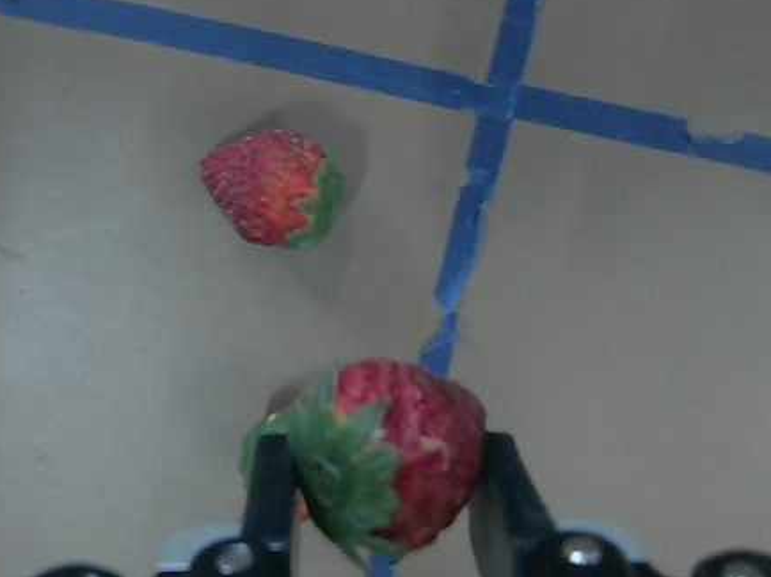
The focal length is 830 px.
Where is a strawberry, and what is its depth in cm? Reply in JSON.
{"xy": [375, 457], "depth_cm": 13.3}
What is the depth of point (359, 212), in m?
0.237
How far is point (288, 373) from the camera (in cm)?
24.5
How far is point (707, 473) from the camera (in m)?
0.251
